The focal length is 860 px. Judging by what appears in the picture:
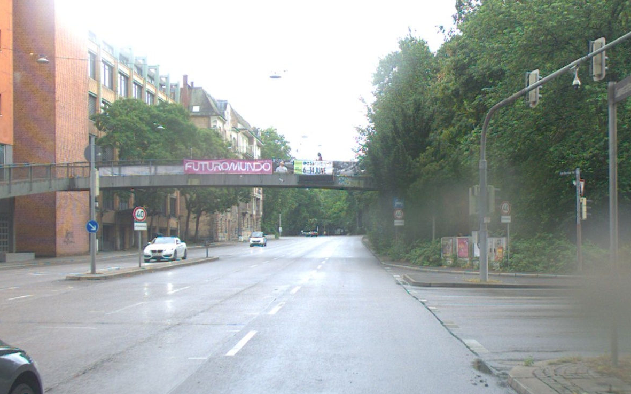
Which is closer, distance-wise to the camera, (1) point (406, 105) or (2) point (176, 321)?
(2) point (176, 321)

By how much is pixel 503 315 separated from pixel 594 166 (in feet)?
102

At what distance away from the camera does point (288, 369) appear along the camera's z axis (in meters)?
10.1

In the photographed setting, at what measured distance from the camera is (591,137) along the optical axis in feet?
152

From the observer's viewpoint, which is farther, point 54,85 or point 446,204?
point 54,85

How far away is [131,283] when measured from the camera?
27.1m

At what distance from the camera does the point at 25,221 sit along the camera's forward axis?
64010 millimetres

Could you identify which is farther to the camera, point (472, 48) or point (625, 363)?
point (472, 48)

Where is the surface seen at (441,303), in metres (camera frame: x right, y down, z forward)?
(2.93, 2.36, 19.81)

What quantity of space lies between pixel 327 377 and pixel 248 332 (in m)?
4.56

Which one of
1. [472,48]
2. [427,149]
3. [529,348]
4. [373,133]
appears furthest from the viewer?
[373,133]

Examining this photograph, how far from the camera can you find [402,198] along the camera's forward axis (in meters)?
49.2

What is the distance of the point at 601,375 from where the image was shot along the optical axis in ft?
28.5

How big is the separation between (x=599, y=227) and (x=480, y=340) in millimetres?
30749

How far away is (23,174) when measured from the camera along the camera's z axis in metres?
64.2

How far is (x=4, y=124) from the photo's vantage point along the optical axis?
190ft

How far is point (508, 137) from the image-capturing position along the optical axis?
41.7m

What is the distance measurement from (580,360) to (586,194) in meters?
33.7

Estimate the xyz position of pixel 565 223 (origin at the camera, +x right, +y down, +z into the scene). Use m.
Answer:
(12.13, 1.23, 41.17)

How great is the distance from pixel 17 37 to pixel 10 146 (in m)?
10.0

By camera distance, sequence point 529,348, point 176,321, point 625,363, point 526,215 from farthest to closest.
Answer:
point 526,215 > point 176,321 > point 529,348 > point 625,363

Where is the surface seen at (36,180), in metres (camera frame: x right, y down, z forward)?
(-17.14, -0.94, 54.54)

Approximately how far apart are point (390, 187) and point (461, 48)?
1096 centimetres
